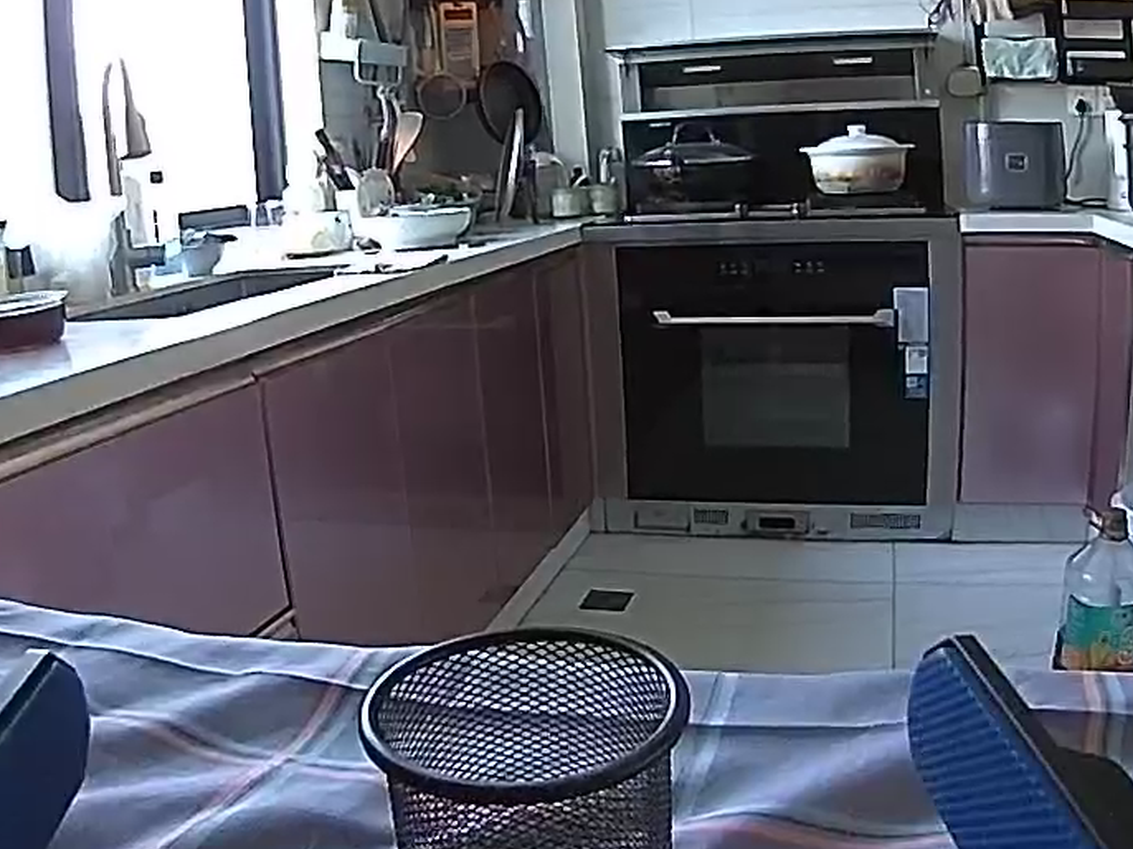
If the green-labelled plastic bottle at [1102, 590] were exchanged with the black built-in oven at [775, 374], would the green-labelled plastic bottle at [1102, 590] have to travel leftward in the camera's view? yes
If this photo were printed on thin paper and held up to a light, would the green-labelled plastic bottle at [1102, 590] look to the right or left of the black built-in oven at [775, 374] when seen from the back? left
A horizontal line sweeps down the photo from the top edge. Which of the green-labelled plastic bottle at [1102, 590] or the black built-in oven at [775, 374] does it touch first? the black built-in oven
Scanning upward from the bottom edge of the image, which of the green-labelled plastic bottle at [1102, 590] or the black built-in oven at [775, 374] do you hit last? the black built-in oven
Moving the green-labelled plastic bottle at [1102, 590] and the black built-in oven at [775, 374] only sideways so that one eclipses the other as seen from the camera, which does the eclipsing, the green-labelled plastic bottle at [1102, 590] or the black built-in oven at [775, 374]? the green-labelled plastic bottle
